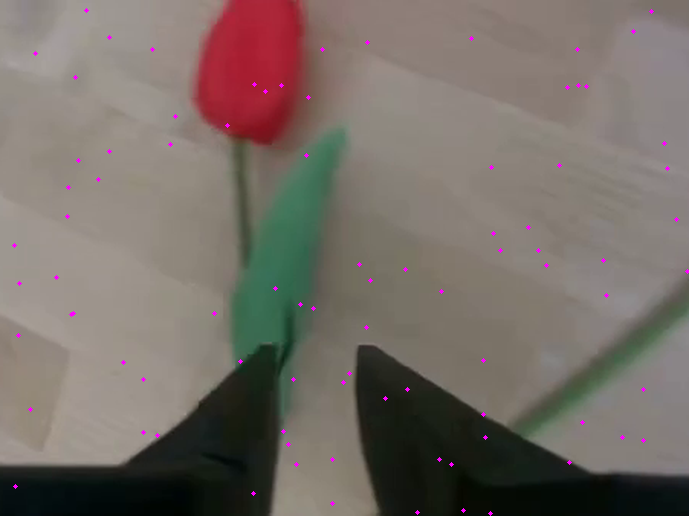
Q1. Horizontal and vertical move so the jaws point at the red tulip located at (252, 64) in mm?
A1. Left by 17 millimetres; up by 63 millimetres.

